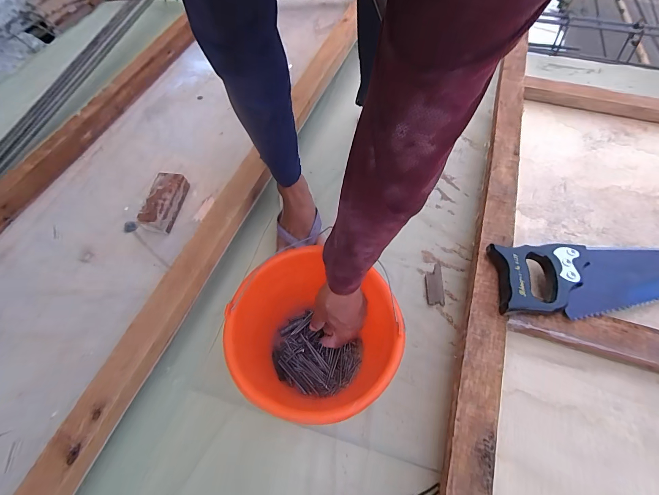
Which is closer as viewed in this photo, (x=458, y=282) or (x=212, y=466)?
(x=212, y=466)

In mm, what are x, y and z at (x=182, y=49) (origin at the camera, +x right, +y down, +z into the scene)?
(-418, -561, 911)

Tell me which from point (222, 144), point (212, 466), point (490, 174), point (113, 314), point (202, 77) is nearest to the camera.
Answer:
point (212, 466)

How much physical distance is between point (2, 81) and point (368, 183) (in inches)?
57.23

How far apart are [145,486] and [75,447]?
115mm

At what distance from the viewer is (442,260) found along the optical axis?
0.658 metres

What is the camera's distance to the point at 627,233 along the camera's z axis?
61.2 centimetres

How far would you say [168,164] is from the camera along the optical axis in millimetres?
739

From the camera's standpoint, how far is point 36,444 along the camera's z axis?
1.564 ft

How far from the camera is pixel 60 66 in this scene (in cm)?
120.7

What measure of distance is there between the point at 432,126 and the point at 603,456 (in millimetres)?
520

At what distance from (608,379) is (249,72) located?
0.669 m

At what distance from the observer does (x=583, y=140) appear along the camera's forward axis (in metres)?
0.741

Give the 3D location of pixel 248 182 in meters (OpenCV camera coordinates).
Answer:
(-0.170, -0.136, 0.670)

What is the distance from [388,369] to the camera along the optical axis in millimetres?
405

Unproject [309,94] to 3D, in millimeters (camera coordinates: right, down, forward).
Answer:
(-48, -377, 789)

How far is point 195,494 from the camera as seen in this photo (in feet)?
1.590

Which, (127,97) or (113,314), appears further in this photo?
(127,97)

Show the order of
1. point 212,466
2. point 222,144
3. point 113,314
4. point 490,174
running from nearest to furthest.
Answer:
point 212,466 → point 113,314 → point 490,174 → point 222,144

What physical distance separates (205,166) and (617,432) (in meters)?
0.866

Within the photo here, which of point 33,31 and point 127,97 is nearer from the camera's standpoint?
point 127,97

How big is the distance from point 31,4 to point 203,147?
1090mm

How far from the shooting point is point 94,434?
1.511 ft
